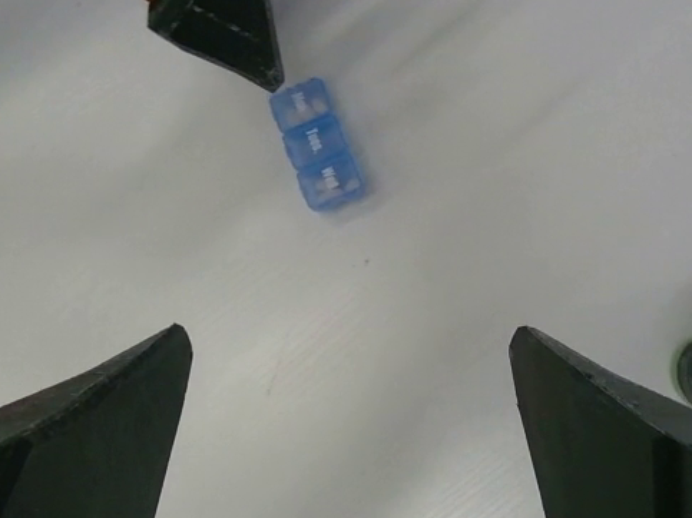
Measured from the camera, the farther of the point at x=45, y=281 and the point at x=545, y=389 is the point at x=45, y=281.
Measured from the camera, the farther of the point at x=341, y=122 and the point at x=527, y=414 is the point at x=341, y=122.
Measured from the camera, the farther of the point at x=58, y=467 and the point at x=367, y=344 is the point at x=367, y=344.
The point at x=668, y=43 has a depth from the camera of 0.368 meters.
